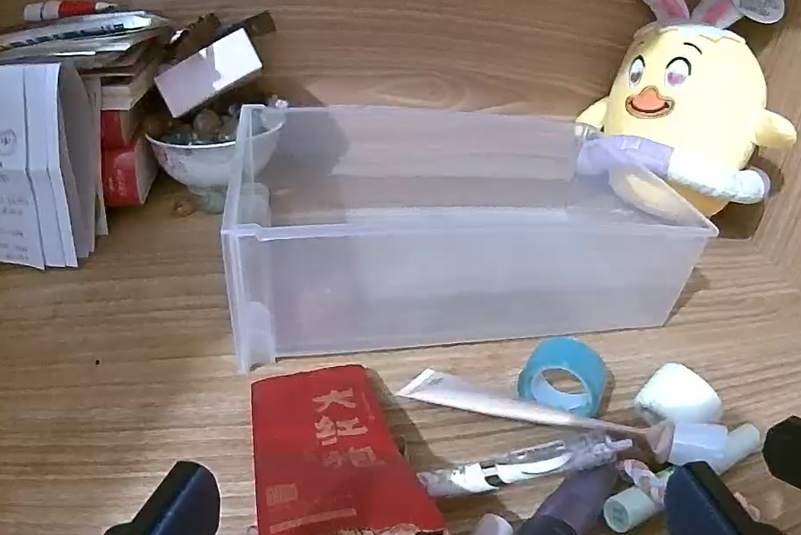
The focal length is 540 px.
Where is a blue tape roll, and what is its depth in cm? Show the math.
Location: (556, 354)
Edge pixels: (527, 362), (605, 387)
Span in the image = √((605 - 527)² + (387 - 362)²) = 82 px
Actual span ≈ 3.8 cm
Depth = focal length · actual span / span in the image = 540 · 3.8 / 82 = 25.0 cm
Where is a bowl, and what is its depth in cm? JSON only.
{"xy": [197, 165], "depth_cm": 33.1}
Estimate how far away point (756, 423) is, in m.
0.264
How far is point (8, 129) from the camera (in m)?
0.219
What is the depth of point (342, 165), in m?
0.356
